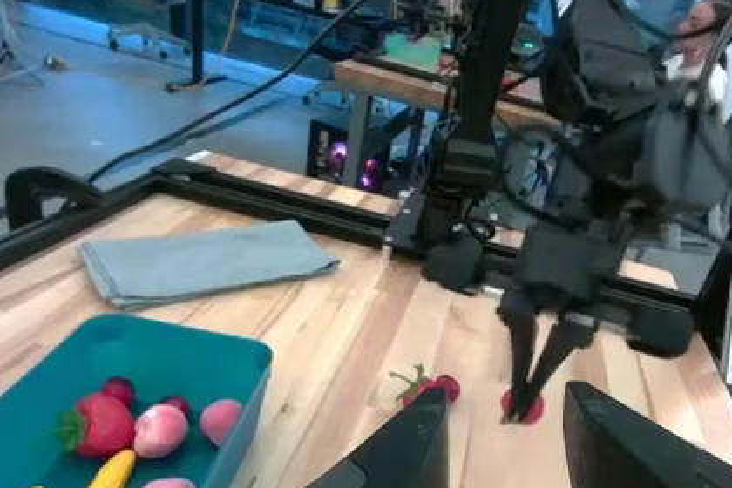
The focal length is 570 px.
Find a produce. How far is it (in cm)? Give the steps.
Position in the image: (94, 433)
Edges: (94, 394), (94, 455)
Apparent size = 455 - 394 = 61 px
True size ≈ 3.8 cm
Depth = focal length · true size / apparent size = 570 · 3.8 / 61 = 35.5 cm
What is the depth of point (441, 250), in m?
0.40
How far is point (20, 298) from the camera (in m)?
0.48
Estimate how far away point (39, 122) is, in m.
3.08
